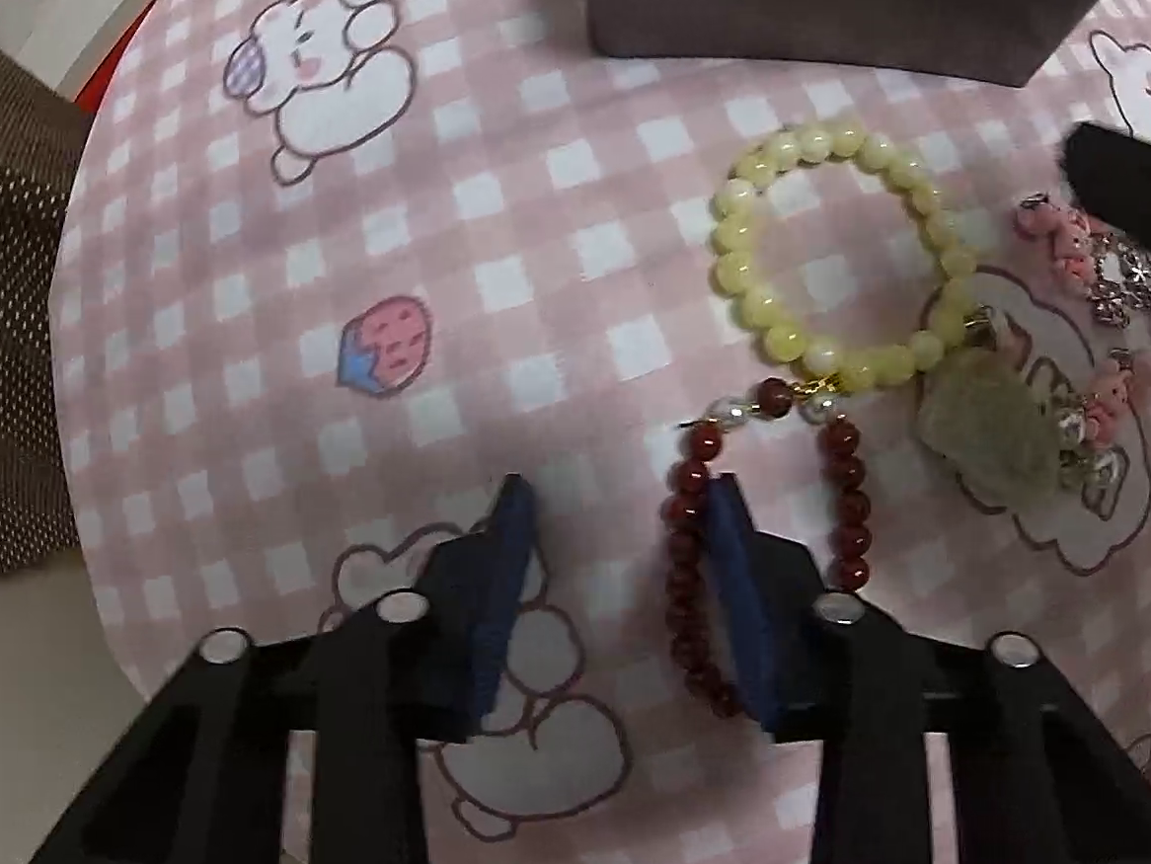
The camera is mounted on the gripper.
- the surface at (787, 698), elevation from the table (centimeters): 6.0
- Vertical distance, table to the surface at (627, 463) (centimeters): 0.0
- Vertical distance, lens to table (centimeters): 13.1
